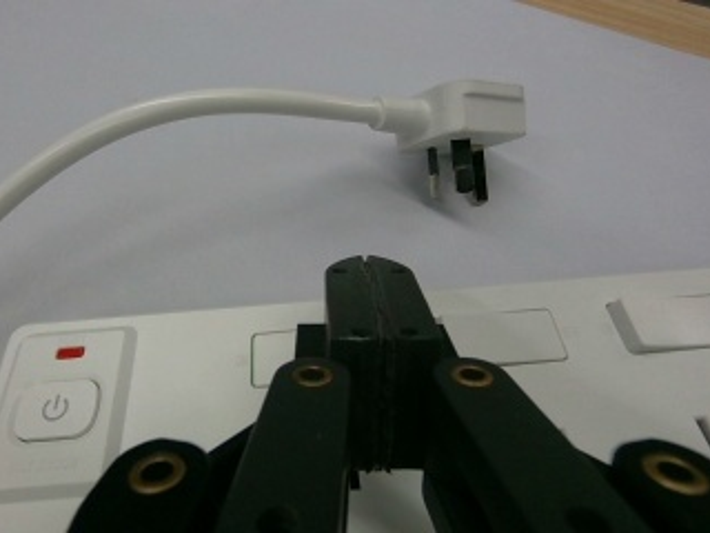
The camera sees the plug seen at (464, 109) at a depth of 14.9 cm.
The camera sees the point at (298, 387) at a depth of 6.7 cm.
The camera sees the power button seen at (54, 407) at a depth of 10.2 cm.
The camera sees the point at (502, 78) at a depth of 22.1 cm.
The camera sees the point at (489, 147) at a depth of 17.7 cm.
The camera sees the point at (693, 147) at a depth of 19.5 cm.
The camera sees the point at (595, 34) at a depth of 24.3 cm.
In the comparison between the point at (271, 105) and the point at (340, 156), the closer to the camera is the point at (271, 105).
